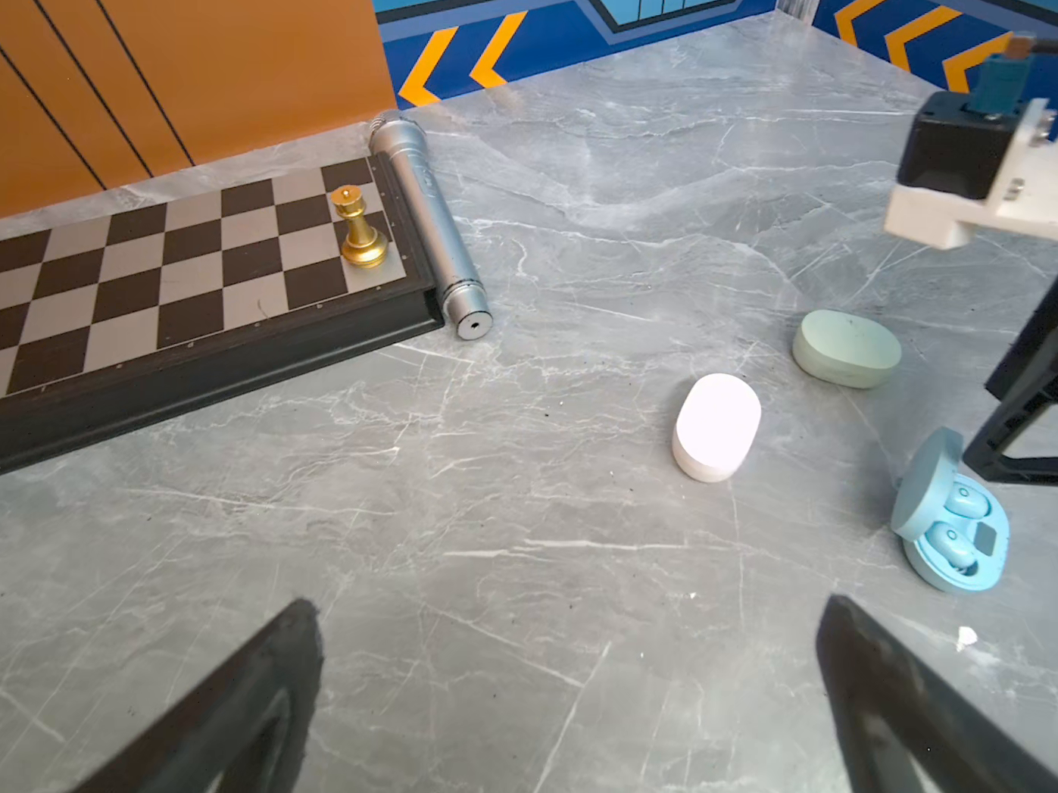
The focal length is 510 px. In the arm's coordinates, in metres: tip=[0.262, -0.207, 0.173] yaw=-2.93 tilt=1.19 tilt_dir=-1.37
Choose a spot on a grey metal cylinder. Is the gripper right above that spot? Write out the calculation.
Grey metal cylinder: pixel (399, 142)
Where the gripper would land: (554, 738)
Offset right in the picture ≈ -0.132 m
Offset up in the picture ≈ 0.365 m
Picture right, in the arm's axes = (cos(yaw), sin(yaw)) = (cos(-2.93), sin(-2.93)) = (-0.978, -0.210)
Picture up, in the arm's axes = (-sin(yaw), cos(yaw)) = (0.210, -0.978)
Move = offset right · picture right + offset up · picture up = -0.132 · (-0.978, -0.210) + 0.365 · (0.210, -0.978) = (0.206, -0.329) m
Goal = tip + move = (0.262, -0.207) + (0.206, -0.329) = (0.468, -0.536) m
Distance to move = √(0.206² + (-0.329)²) = 0.388 m
Lined up (within 0.02 m)? 0.388 ≥ 0.02, so no
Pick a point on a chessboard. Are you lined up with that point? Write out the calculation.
Chessboard: pixel (207, 296)
Where the gripper would land: (554, 738)
Offset right in the picture ≈ -0.218 m
Offset up in the picture ≈ 0.204 m
Picture right, in the arm's axes = (cos(yaw), sin(yaw)) = (cos(-2.93), sin(-2.93)) = (-0.978, -0.210)
Picture up, in the arm's axes = (-sin(yaw), cos(yaw)) = (0.210, -0.978)
Move = offset right · picture right + offset up · picture up = -0.218 · (-0.978, -0.210) + 0.204 · (0.210, -0.978) = (0.256, -0.154) m
Goal = tip + move = (0.262, -0.207) + (0.256, -0.154) = (0.518, -0.361) m
Distance to move = √(0.256² + (-0.154)²) = 0.299 m
Lined up (within 0.02 m)? 0.299 ≥ 0.02, so no
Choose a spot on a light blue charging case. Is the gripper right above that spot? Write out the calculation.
Light blue charging case: pixel (929, 482)
Where the gripper would land: (554, 738)
Offset right in the picture ≈ 0.175 m
Offset up in the picture ≈ 0.085 m
Picture right, in the arm's axes = (cos(yaw), sin(yaw)) = (cos(-2.93), sin(-2.93)) = (-0.978, -0.210)
Picture up, in the arm's axes = (-sin(yaw), cos(yaw)) = (0.210, -0.978)
Move = offset right · picture right + offset up · picture up = 0.175 · (-0.978, -0.210) + 0.085 · (0.210, -0.978) = (-0.153, -0.120) m
Goal = tip + move = (0.262, -0.207) + (-0.153, -0.120) = (0.109, -0.327) m
Distance to move = √((-0.153)² + (-0.120)²) = 0.194 m
Lined up (within 0.02 m)? 0.194 ≥ 0.02, so no
